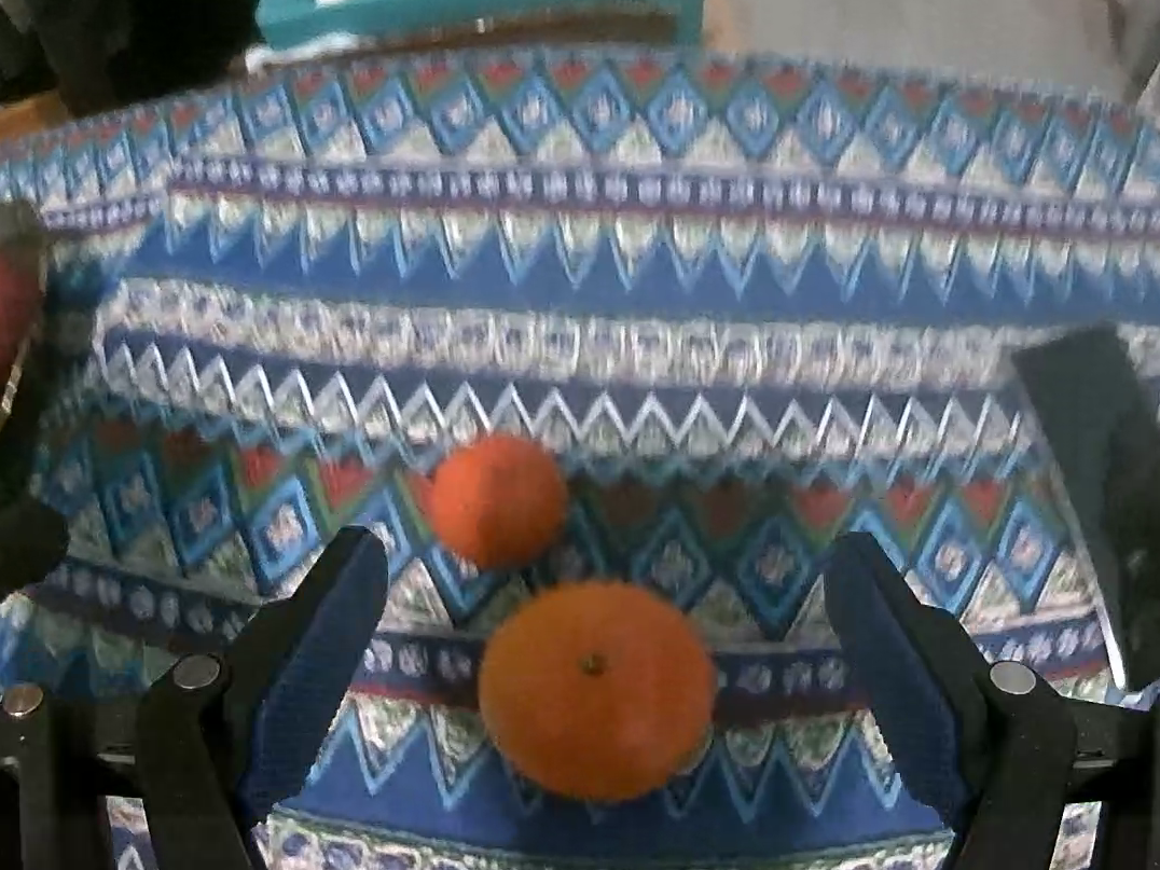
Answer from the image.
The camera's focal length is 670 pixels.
Input: Would a right-to-left scan of this photo reach the black phone before the smaller orange near <499, 498>?
A: yes
B: no
Output: A: yes
Input: Suppose the picture is reflected across a vertical line. Would the smaller orange near <499, 498> then sit to the left or right of the black phone?
A: right
B: left
Output: A: right
